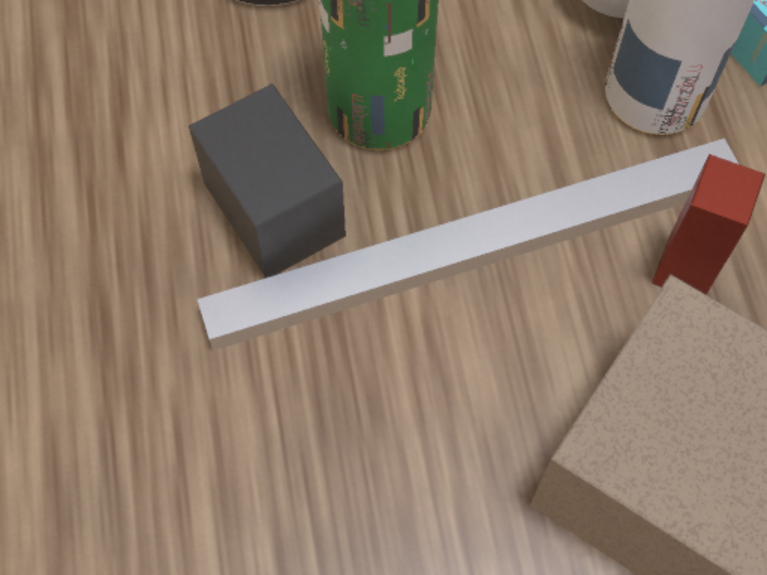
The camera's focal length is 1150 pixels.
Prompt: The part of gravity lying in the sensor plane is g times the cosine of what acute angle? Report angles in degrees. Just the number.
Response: 65

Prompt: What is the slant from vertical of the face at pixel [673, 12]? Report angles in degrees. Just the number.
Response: 0

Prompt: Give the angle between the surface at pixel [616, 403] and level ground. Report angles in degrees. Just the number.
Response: 0

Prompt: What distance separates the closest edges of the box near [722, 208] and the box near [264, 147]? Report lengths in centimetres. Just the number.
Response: 15

